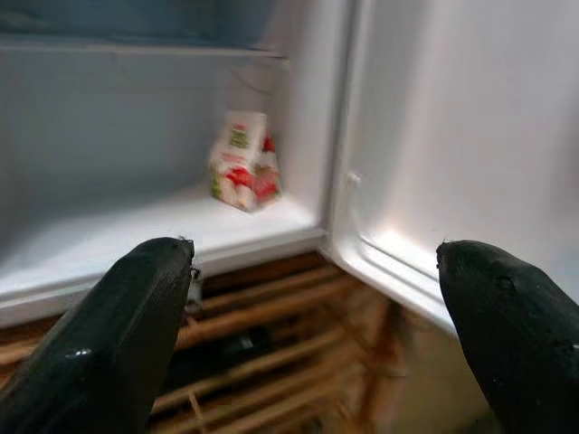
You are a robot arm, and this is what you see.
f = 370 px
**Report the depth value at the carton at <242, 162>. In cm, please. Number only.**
44.8

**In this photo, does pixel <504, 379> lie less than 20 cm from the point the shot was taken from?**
yep

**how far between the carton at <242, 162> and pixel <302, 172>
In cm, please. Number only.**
7.5

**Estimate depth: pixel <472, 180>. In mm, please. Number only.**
299

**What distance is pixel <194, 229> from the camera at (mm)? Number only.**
420

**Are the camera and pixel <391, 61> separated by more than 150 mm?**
yep

